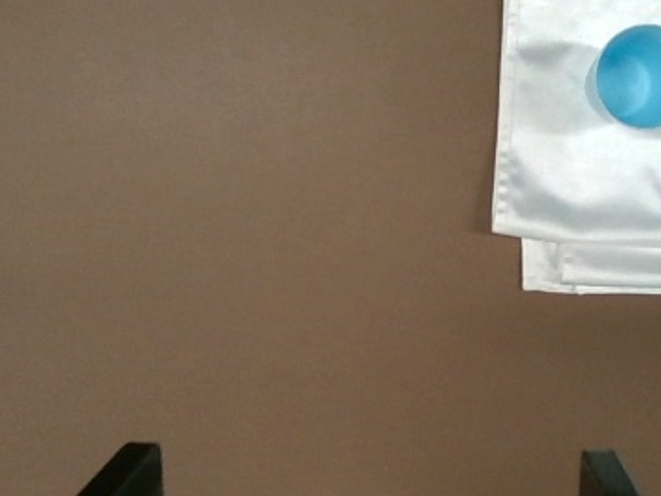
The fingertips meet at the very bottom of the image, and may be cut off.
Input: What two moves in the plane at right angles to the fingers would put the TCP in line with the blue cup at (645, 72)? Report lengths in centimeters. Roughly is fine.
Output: 18 cm right and 14 cm up.
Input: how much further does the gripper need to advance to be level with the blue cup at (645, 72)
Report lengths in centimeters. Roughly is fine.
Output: 39 cm forward.
